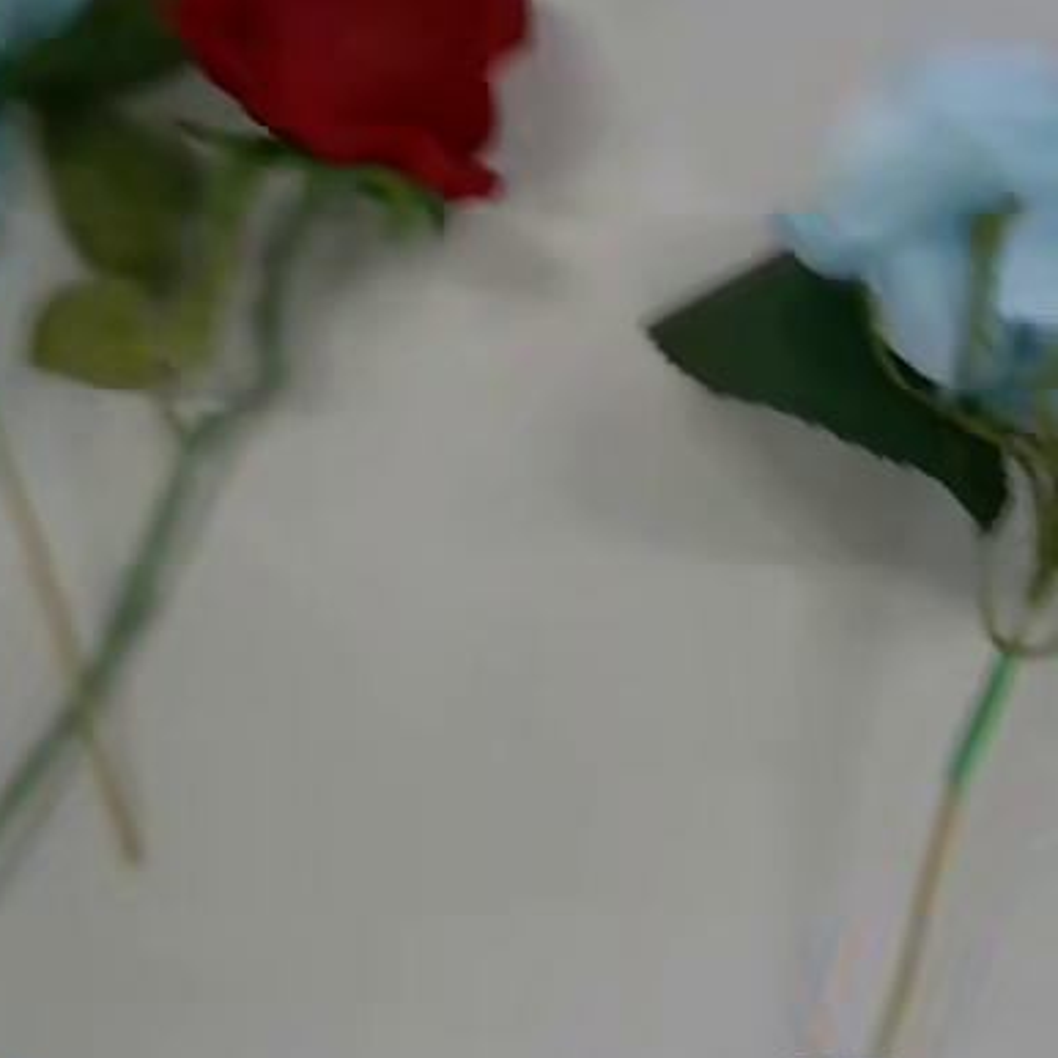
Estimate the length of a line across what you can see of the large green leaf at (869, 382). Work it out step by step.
True size ≈ 7.6 cm
Endpoints: (697, 296), (995, 446)
Size in the image = √((995 − 697)² + (446 − 296)²) = 334 px
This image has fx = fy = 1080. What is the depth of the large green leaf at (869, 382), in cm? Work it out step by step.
Depth = focal length × true size ÷ size in the image = 1080 × 7.6 ÷ 334 = 24.6 cm
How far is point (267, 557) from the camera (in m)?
0.311
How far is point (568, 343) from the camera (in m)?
0.283
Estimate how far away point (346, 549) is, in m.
0.304
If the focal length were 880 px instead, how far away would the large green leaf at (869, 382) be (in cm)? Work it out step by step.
Depth = focal length × true size ÷ size in the image = 880 × 7.6 ÷ 334 = 20.0 cm
